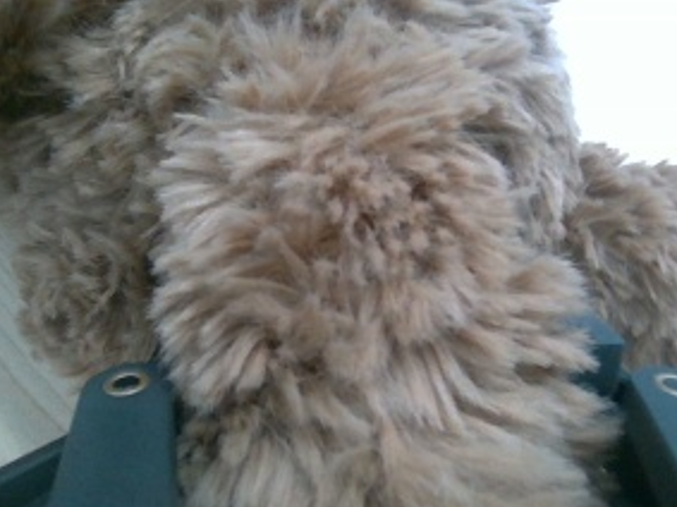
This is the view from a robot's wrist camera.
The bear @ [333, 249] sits 0.069m from the camera.
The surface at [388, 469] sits 0.060m from the camera.
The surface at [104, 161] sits 0.090m from the camera.
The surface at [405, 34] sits 0.080m from the camera.
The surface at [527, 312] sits 0.070m from the camera.
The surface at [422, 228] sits 0.070m from the camera.
